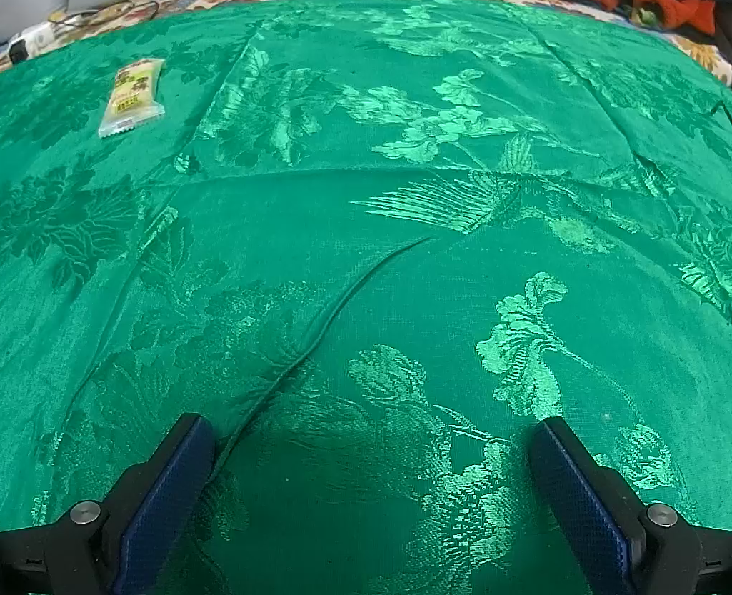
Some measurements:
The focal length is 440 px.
**Question:** Compare the depth of the point at x=276, y=215 and the point at x=103, y=166. Which is farther?
**Answer:** The point at x=103, y=166.

**Question:** The yellow snack pack @ x=133, y=95 is how far from the point at x=641, y=522 (cm)?
**Answer:** 31.5 cm.

**Question:** What's the range from the camera to the yellow snack pack @ x=133, y=95 (cm)?
**Answer:** 23.3 cm.

**Question:** What's the straight distance from the point at x=276, y=215 over to the point at x=120, y=399 (cm)?
**Answer:** 9.2 cm.

**Question:** I'd like the distance from the camera to the point at x=384, y=384. Use cm.
**Answer:** 12.7 cm.

**Question:** I want to know how far the point at x=273, y=222 is from the point at x=384, y=384. Use cm.
**Answer:** 8.1 cm.

